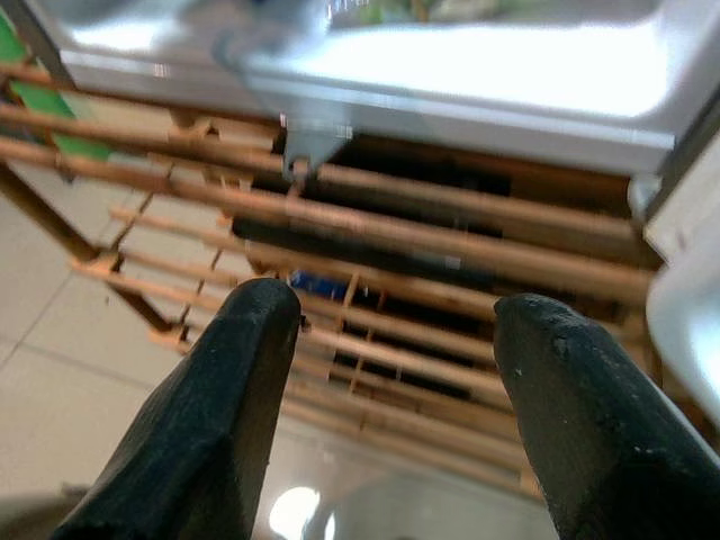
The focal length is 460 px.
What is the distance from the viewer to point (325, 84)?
254mm

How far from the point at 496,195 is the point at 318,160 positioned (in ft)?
0.356

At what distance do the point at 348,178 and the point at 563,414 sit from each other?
8.14 inches

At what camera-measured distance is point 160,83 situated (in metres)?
0.294

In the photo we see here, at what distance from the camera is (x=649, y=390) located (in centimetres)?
6.3

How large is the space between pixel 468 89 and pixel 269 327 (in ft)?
0.658

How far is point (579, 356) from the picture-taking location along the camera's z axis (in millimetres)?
69

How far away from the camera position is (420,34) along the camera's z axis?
0.854 ft

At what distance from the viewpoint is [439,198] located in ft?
0.815

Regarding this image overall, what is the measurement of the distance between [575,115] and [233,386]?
22.1 centimetres

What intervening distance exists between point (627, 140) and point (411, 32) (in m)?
0.132

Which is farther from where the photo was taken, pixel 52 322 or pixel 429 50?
pixel 52 322

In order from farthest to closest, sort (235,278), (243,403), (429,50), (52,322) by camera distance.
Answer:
1. (52,322)
2. (235,278)
3. (429,50)
4. (243,403)

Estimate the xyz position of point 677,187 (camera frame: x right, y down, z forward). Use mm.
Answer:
(133, -33, 188)

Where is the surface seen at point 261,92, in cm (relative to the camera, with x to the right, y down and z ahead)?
(-5.9, -10.4, 27.1)

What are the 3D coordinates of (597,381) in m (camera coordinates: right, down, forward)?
(0.034, 0.017, 0.065)

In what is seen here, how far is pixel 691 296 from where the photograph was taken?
0.122 meters

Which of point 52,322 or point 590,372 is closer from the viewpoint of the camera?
point 590,372

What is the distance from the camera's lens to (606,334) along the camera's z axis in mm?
75

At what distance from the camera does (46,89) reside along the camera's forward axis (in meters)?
0.338

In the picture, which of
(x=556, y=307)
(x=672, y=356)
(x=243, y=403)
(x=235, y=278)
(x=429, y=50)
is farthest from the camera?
(x=235, y=278)

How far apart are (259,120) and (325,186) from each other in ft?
0.231

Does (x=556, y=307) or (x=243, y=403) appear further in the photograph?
(x=556, y=307)
